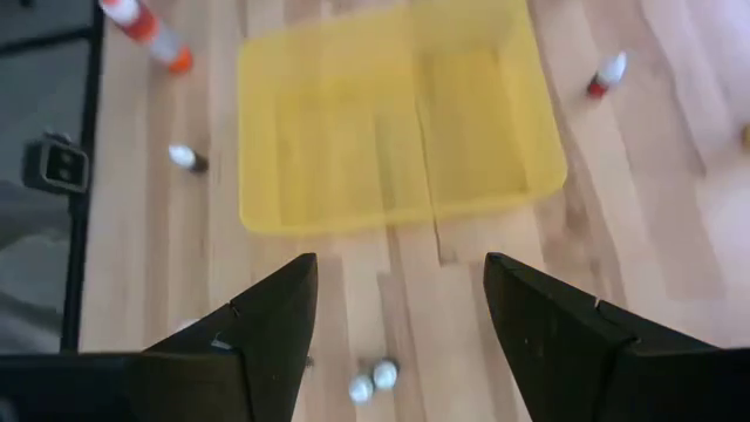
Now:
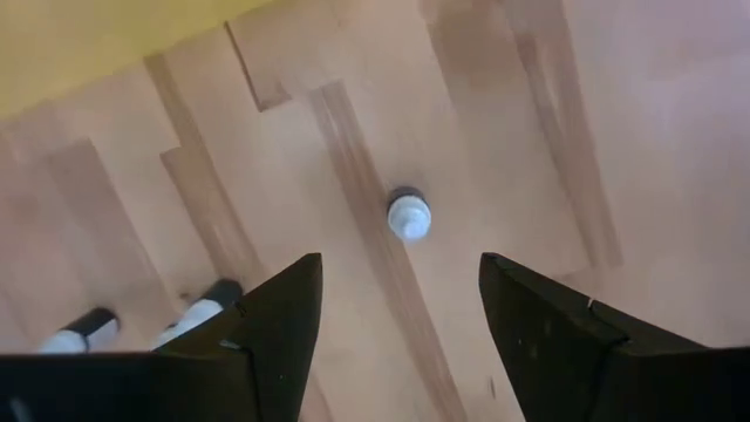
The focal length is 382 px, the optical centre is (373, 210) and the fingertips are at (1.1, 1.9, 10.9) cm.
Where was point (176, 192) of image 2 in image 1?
[378, 296]
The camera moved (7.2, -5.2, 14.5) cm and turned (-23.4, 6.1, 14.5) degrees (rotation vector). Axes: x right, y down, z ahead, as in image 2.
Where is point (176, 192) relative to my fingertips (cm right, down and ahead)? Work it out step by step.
In image 1: (378, 296)
Lens distortion: small
Without the rotation = (378, 296) rotated by (23.4, -6.1, -14.5) degrees = (339, 141)
Parallax in x = 339 - 176 = 163 px
Pixels from centre = 339 - 373 = -34 px
Depth = (focal length × move right - pixels from centre × move ahead) / parallax = (382 × 7.2 - (-34) × 14.5) / 163 = (2750.4 - (-493)) / 163 = 3243.4 / 163 = 19.9 cm
Right of the camera = (x - centre x) × depth / focal length = (176 - 373) × 19.9 / 382 = -10.3 cm
Down from the camera = (y - centre y) × depth / focal length = (192 - 210) × 19.9 / 382 = -0.9 cm
Offset = (right, down, depth) - fingertips = (-10.3, -0.9, 19.9) - (1.1, 1.9, 10.9) = (-11.4, -2.8, 9.0) cm
Would the fingertips close on that exact spot? no
